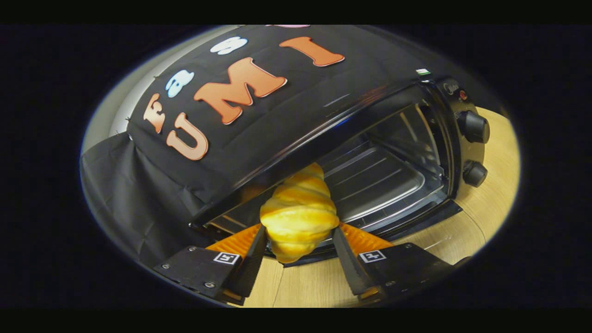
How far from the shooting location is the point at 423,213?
125 mm

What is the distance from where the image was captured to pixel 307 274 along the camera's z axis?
182 mm

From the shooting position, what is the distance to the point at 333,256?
0.586 ft

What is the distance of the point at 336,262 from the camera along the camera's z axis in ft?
0.566

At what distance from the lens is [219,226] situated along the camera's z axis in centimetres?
17.9

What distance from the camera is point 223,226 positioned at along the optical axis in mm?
183

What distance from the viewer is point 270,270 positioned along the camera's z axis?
0.237 meters

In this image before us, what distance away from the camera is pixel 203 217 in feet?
0.498
